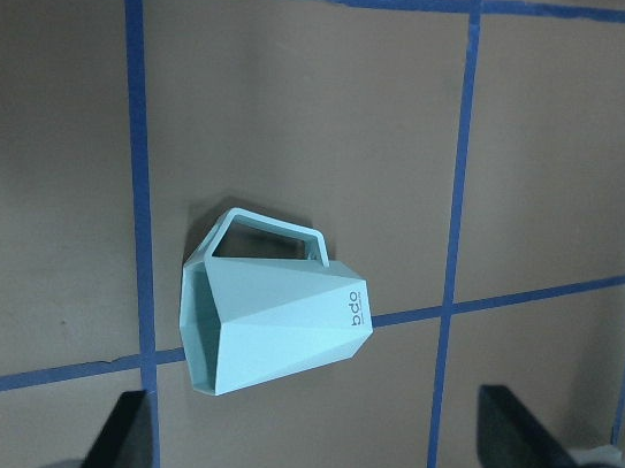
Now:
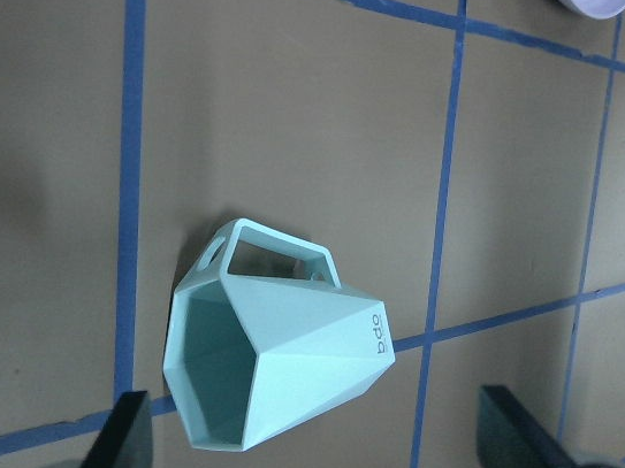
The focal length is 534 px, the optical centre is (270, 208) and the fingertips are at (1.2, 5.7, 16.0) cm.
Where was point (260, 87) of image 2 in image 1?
[252, 92]
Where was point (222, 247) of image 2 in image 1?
[213, 234]
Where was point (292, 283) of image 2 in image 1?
[277, 263]
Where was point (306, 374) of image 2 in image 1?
[271, 340]
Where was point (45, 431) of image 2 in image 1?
[88, 367]
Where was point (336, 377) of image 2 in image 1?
[304, 344]
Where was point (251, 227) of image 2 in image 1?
[244, 215]
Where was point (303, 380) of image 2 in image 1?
[268, 345]
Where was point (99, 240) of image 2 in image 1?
[119, 227]
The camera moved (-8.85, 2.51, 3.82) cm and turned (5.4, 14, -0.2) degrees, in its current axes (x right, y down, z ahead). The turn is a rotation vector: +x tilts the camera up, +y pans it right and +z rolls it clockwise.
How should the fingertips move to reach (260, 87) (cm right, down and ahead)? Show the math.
Same point in image 1: (252, 92)
Lens distortion: small
With the camera's turn undone = (252, 92) rotated by (-5.4, -14, 0.2) degrees = (119, 140)
Disparity in x = 119 - 260 = -141 px
Pixels from centre = 119 - 270 = -151 px
Depth = (focal length * move right - pixels from centre * move ahead) / disparity = (534 * (-8.85) - (-151) * 3.82) / (-141) = (-4725.9 - (-576.82)) / (-141) = -4149.08 / (-141) = 29.4 cm
Right of the camera = (x - centre x) * depth / focal length = (260 - 270) * 29.4 / 534 = -0.6 cm
Down from the camera = (y - centre y) * depth / focal length = (87 - 208) * 29.4 / 534 = -6.7 cm
From the fingertips = (right, down, depth) - fingertips = (-0.6, -6.7, 29.4) - (1.2, 5.7, 16.0) = (-1.8, -12.4, 13.4) cm
Between the fingers? no
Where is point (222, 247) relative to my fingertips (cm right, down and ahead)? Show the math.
Same point in image 1: (213, 234)
Lens distortion: small
With the camera's turn undone = (213, 234) rotated by (-5.4, -14, 0.2) degrees = (73, 288)
Disparity in x = 73 - 222 = -149 px
Pixels from centre = 73 - 270 = -197 px
Depth = (focal length * move right - pixels from centre * move ahead) / disparity = (534 * (-8.85) - (-197) * 3.82) / (-149) = (-4725.9 - (-752.54)) / (-149) = -3973.36 / (-149) = 26.7 cm
Right of the camera = (x - centre x) * depth / focal length = (222 - 270) * 26.7 / 534 = -2.4 cm
Down from the camera = (y - centre y) * depth / focal length = (247 - 208) * 26.7 / 534 = 1.9 cm
From the fingertips = (right, down, depth) - fingertips = (-2.4, 1.9, 26.7) - (1.2, 5.7, 16.0) = (-3.6, -3.8, 10.7) cm
Between the fingers? no
